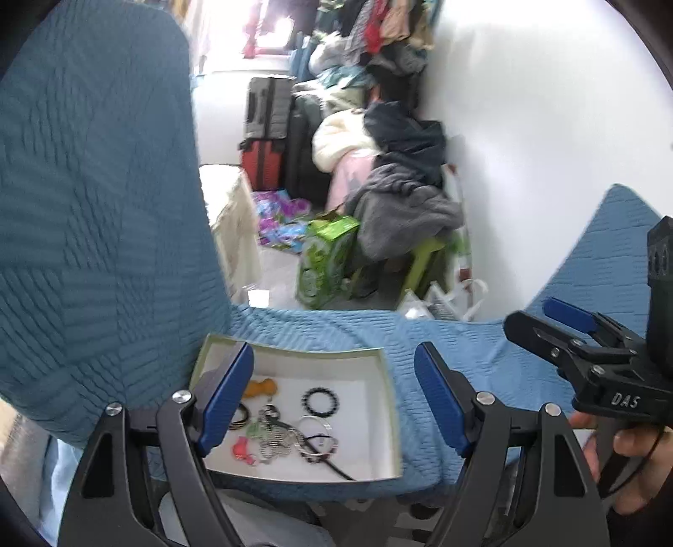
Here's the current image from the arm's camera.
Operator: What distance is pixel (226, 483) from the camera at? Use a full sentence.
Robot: Pixel (226, 483) sits 24.4 cm from the camera.
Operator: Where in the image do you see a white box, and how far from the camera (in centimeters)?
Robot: (381, 370), 32.7 cm
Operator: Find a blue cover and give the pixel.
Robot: (484, 349)
